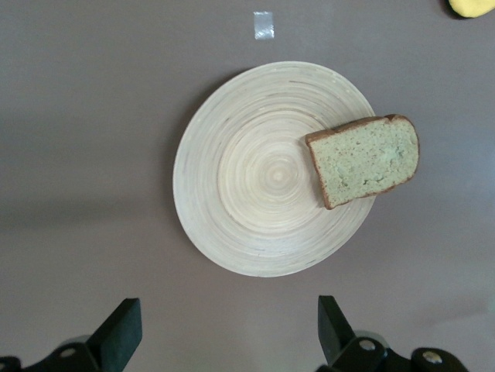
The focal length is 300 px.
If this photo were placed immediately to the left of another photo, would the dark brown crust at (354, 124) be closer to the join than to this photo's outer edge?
Yes.
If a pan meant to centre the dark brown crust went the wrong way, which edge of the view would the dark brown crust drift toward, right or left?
Right.
